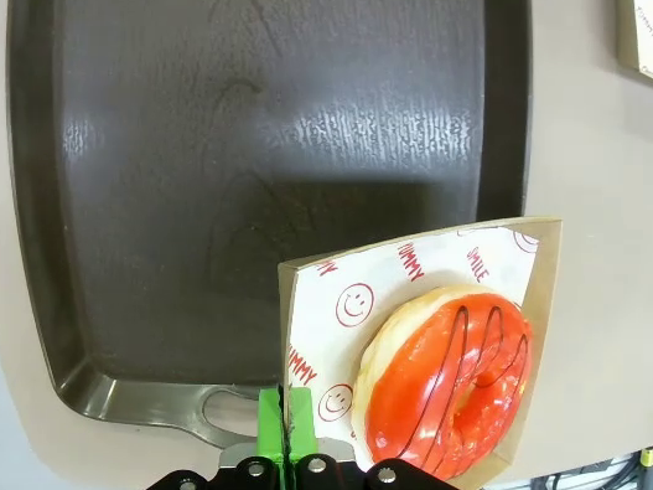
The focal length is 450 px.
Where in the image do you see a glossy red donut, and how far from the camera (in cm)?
(447,381), 15.7 cm

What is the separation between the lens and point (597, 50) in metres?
0.244

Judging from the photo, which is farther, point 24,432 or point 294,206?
point 24,432

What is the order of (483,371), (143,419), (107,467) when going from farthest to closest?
(107,467), (143,419), (483,371)

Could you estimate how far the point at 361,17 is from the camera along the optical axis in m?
0.227

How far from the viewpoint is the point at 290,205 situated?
25.3cm

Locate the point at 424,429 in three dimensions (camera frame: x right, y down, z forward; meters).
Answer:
(0.038, 0.070, 0.158)

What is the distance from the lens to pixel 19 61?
0.640 ft

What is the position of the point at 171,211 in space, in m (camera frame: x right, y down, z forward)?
(-0.089, -0.020, 0.248)

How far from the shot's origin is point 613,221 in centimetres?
27.9

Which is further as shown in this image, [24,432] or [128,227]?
[24,432]

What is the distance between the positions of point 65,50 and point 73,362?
0.201 metres

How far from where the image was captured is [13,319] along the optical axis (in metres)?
0.258

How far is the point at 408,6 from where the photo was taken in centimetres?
22.7

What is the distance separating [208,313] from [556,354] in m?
0.254

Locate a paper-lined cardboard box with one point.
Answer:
(319, 302)

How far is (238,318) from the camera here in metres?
0.270

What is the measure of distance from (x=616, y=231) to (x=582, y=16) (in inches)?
5.97

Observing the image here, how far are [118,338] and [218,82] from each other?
0.567 feet
